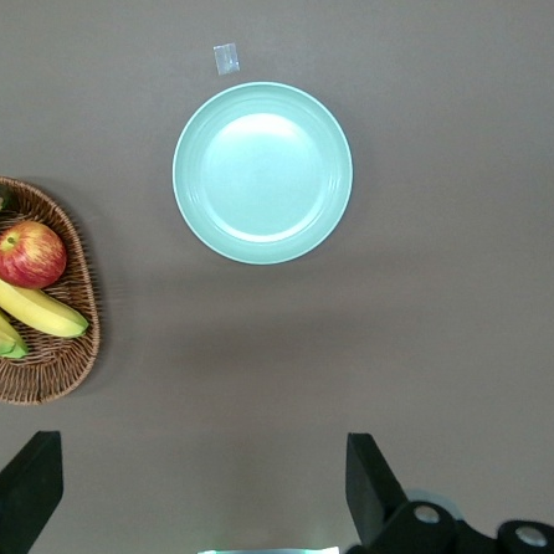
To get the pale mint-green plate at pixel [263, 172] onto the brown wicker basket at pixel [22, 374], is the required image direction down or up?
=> down
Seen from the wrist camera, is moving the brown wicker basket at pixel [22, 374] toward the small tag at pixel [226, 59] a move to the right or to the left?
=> right
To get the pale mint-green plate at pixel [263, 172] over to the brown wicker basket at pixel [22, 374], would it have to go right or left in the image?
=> left
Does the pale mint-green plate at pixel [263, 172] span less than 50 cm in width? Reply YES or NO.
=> YES
